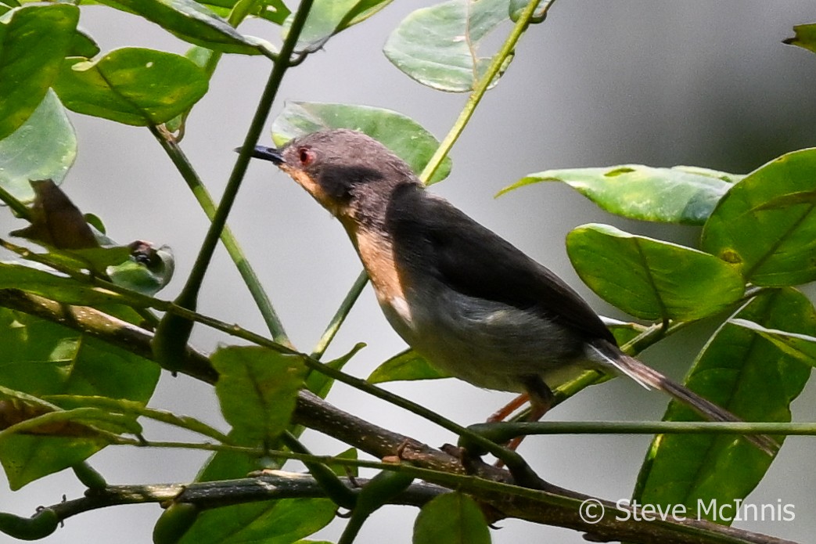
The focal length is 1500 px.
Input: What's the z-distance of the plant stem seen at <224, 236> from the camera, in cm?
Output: Approximately 25.2 cm.
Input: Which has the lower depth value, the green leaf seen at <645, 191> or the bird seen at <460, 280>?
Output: It's the green leaf.
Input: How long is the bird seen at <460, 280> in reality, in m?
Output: 0.130 m end to end.
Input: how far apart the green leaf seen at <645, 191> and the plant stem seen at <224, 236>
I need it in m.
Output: Straight line: 0.070 m.
